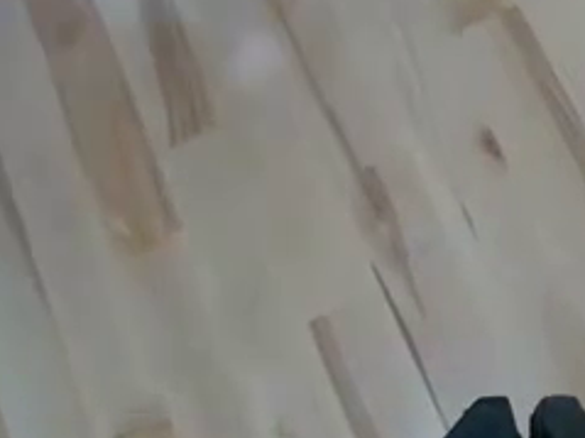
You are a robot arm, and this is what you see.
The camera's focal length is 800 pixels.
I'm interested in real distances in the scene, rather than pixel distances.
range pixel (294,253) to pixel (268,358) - 58 mm.
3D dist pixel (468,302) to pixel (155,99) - 220 mm.
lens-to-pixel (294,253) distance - 437 mm.
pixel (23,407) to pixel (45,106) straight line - 177 mm.
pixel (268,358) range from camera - 425 mm.
